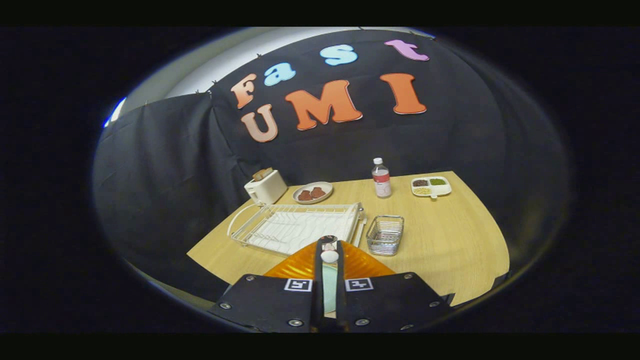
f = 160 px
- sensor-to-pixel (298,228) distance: 56.5 centimetres
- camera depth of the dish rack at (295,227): 57.4 centimetres
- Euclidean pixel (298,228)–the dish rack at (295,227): 1.7 centimetres
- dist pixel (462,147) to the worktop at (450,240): 56.6 centimetres
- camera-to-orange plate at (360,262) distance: 10.0 centimetres
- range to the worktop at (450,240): 32.2 centimetres
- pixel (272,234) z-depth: 56.4 centimetres
